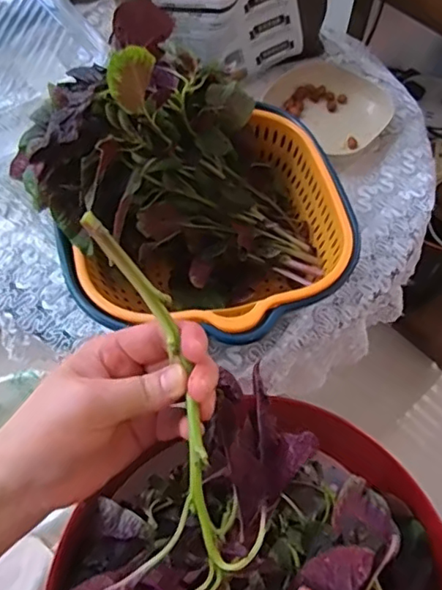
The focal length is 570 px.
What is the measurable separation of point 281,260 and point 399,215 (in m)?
0.177

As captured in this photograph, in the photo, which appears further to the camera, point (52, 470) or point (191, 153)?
point (191, 153)

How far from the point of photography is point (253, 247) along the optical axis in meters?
0.523

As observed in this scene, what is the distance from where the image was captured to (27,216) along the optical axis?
60.8cm

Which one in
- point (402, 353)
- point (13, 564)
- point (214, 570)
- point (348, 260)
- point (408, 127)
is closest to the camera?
point (214, 570)

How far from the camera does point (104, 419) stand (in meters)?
0.305

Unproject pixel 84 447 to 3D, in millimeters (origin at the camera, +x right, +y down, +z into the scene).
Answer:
(-71, 79, 305)

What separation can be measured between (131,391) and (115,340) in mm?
37

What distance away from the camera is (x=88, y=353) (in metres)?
0.332

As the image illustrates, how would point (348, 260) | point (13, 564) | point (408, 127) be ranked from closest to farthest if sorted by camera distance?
point (348, 260) < point (13, 564) < point (408, 127)

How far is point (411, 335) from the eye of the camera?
1126mm

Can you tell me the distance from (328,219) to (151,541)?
30.4 centimetres

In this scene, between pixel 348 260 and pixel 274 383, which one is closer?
pixel 348 260

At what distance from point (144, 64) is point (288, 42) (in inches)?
13.44

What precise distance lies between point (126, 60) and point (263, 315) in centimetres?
21.6

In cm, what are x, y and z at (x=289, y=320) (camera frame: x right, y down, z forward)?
(6.5, 2.4, 53.9)

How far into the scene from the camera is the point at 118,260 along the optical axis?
31.3 centimetres

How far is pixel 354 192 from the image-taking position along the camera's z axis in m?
0.630

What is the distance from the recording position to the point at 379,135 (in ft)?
2.173

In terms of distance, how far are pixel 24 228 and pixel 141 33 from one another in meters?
0.237

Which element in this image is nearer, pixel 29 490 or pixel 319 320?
pixel 29 490

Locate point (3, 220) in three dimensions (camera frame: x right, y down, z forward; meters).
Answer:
(-0.227, -0.078, 0.601)

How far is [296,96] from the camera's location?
0.705 metres
